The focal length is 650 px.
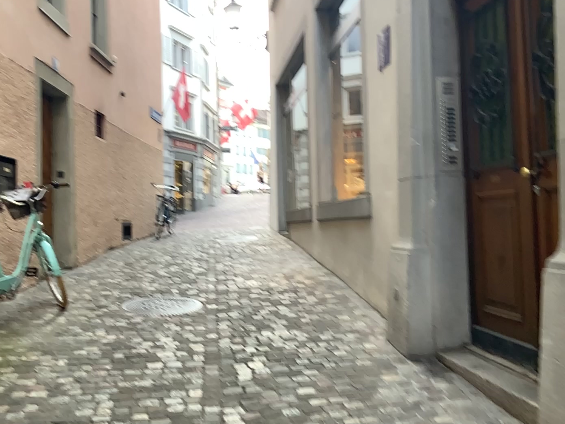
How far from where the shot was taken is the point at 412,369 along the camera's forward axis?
3882 mm

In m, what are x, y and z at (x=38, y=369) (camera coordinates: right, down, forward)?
(-1.49, 0.96, 3.93)

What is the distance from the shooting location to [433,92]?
416 cm

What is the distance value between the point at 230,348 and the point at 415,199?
160 centimetres

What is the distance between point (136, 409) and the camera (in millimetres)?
3343

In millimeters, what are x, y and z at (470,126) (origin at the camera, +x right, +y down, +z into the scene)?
(1174, -536, 4082)

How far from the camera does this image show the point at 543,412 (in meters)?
2.52

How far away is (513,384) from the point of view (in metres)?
3.32

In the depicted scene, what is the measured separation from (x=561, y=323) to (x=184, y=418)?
1.82 m

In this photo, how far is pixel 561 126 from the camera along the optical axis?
2689 millimetres

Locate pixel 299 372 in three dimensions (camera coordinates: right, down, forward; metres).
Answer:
(0.10, 0.96, 3.89)

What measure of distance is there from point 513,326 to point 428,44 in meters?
1.83

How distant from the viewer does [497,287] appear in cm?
389

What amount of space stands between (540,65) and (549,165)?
1.75 feet

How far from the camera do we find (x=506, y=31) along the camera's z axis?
3.66 meters

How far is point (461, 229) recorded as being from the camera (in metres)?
4.16
